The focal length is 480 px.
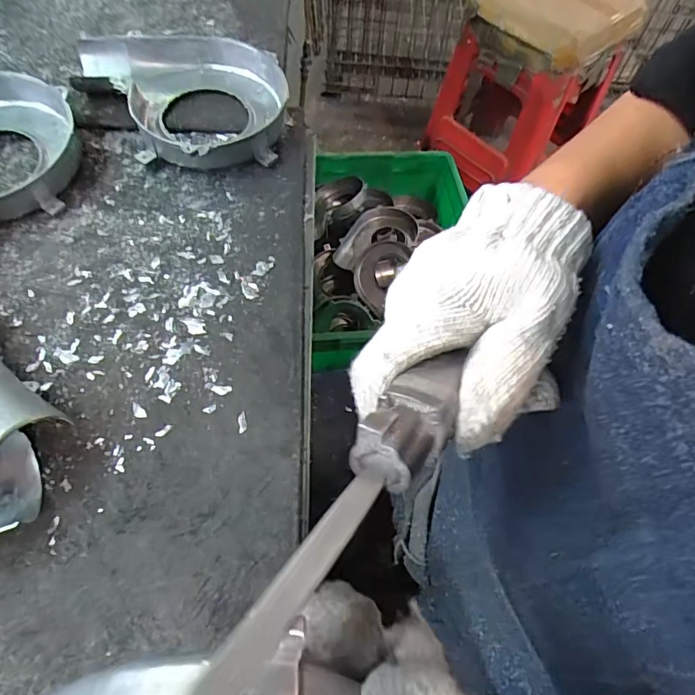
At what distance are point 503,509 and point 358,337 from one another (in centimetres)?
68.0

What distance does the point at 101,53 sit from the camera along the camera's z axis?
453 mm

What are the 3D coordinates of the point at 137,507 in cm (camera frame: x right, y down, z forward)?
(-12.5, 9.5, 28.6)

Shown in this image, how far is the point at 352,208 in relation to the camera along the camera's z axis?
1072mm

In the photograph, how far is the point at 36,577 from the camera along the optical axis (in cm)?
26.4

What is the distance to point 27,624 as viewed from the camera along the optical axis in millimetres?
253

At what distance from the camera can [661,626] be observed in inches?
6.27

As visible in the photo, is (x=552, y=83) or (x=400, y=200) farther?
(x=400, y=200)

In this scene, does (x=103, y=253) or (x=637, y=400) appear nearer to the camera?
(x=637, y=400)

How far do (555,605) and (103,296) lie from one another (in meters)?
0.345

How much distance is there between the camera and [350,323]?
107.8 centimetres

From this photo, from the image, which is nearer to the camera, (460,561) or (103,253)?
(460,561)

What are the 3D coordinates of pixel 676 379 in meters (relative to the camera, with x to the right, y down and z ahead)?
(0.096, 0.009, 0.140)

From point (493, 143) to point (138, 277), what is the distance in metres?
1.464

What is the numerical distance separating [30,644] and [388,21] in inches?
60.49

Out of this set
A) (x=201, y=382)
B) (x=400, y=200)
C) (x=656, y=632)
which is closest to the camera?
(x=656, y=632)

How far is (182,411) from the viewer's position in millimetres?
319

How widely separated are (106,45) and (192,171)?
6.11 inches

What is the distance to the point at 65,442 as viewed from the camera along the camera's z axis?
0.303m

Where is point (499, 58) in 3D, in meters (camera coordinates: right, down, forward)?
(0.329, -0.626, 1.045)

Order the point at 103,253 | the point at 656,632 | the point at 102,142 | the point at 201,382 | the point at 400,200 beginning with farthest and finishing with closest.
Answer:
the point at 400,200 > the point at 102,142 > the point at 103,253 > the point at 201,382 > the point at 656,632

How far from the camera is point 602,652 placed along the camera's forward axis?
180 millimetres
